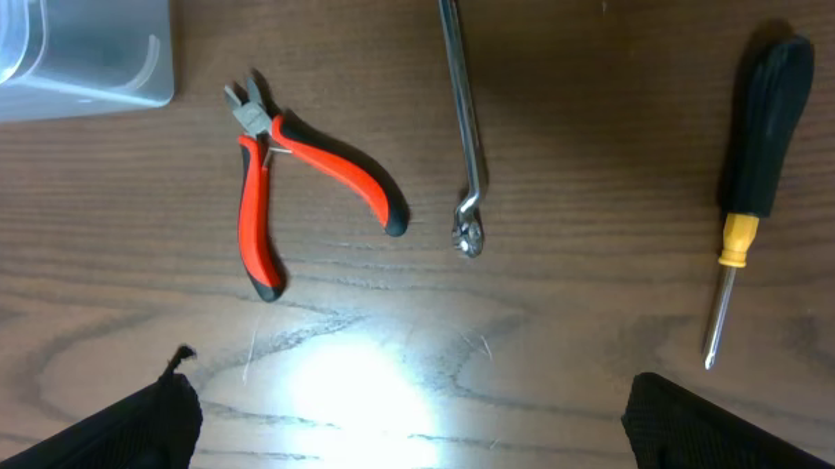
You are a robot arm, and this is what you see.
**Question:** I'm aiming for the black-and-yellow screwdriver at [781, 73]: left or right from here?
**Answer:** right

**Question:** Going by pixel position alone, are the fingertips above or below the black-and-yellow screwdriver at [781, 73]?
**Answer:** below

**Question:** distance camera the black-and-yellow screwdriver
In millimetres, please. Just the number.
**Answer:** 186

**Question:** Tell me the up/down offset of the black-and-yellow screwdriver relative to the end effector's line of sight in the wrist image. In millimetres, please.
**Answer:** up by 60

